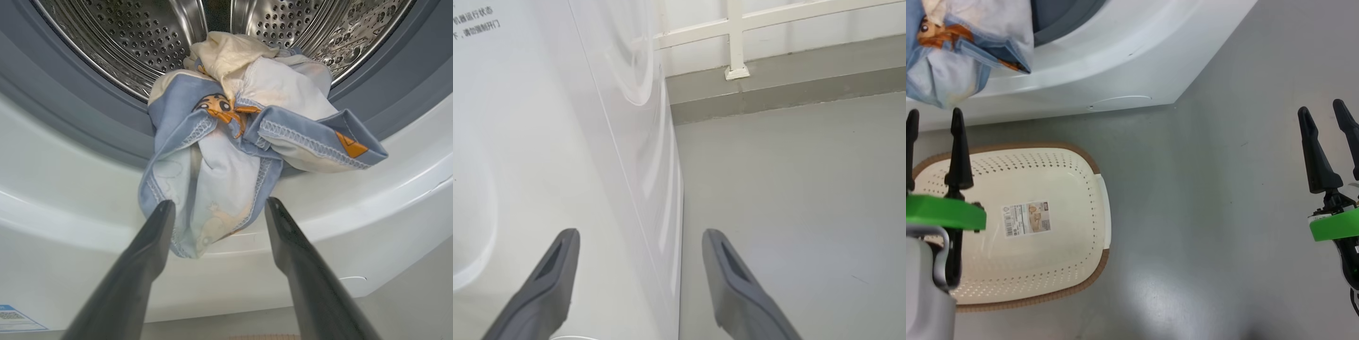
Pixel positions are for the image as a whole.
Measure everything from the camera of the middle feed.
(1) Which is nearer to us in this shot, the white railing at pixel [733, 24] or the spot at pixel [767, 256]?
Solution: spot at pixel [767, 256]
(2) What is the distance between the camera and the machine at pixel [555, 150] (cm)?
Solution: 18.4
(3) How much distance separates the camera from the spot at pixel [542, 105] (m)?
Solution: 0.167
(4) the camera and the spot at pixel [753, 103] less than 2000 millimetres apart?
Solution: yes
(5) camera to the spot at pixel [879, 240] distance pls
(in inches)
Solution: 21.0
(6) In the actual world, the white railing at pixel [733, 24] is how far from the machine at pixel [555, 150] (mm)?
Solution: 803
